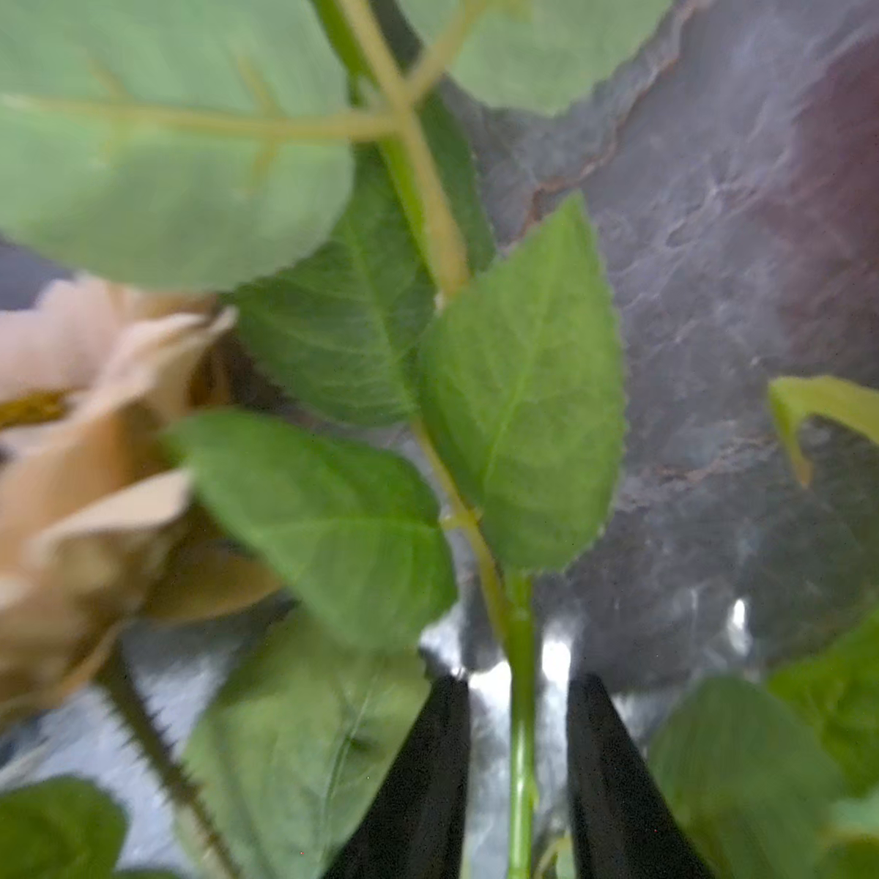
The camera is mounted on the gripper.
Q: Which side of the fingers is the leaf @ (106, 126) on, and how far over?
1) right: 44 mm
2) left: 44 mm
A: 2) left: 44 mm
